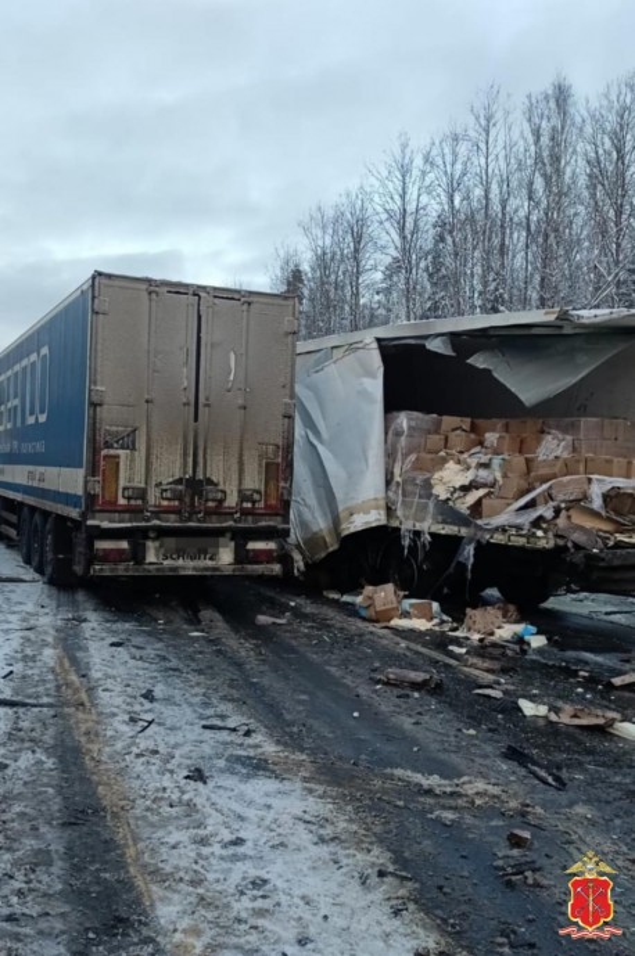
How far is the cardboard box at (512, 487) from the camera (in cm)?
896.9
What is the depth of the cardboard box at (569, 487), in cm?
853.1
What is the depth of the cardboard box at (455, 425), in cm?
1040.6
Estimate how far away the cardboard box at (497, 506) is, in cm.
896.1
